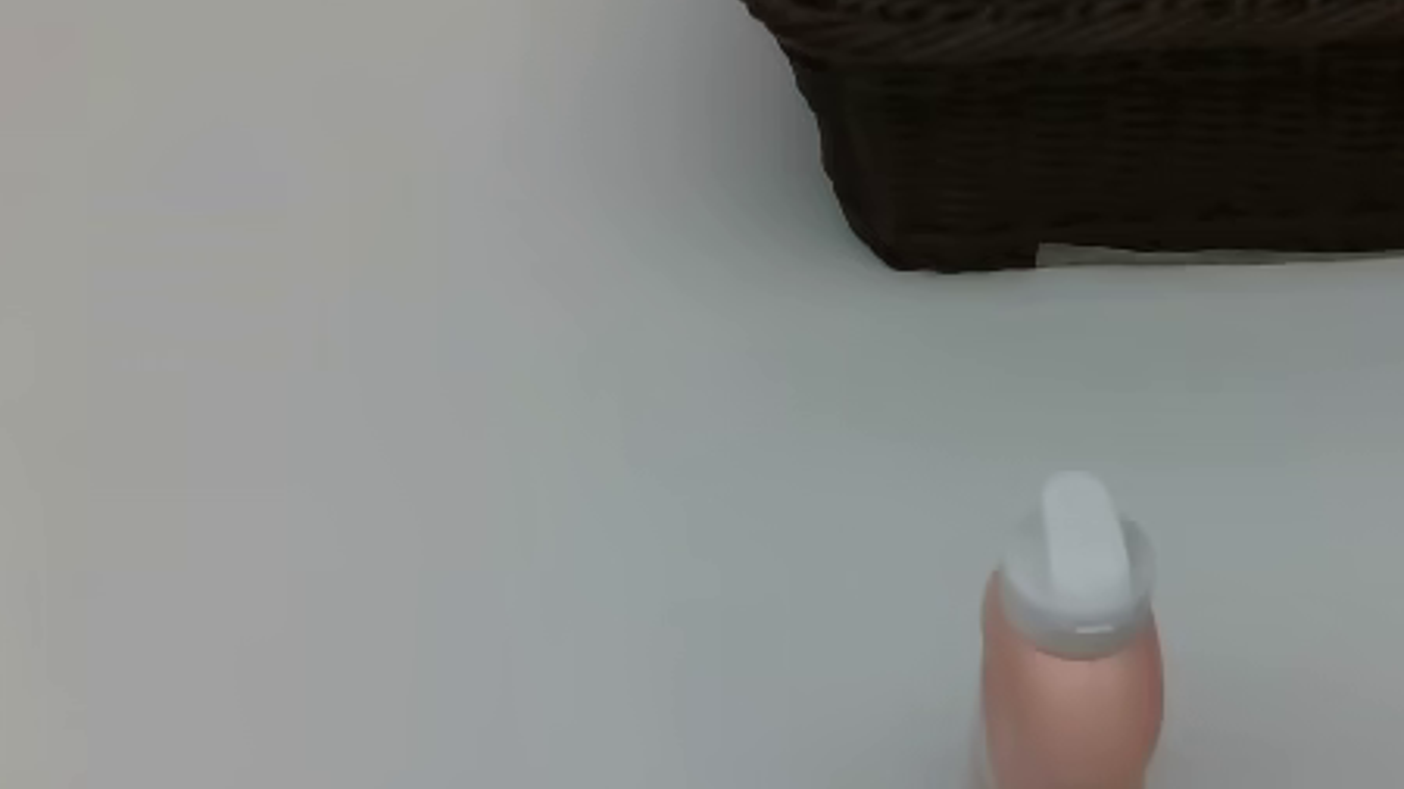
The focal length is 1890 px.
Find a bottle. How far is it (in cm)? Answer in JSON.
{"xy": [1068, 731], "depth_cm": 34.1}
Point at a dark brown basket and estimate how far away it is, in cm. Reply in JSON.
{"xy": [1084, 7], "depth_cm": 45.2}
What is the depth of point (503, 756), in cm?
43.3
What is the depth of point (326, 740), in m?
0.43
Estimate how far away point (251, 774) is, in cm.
42.9
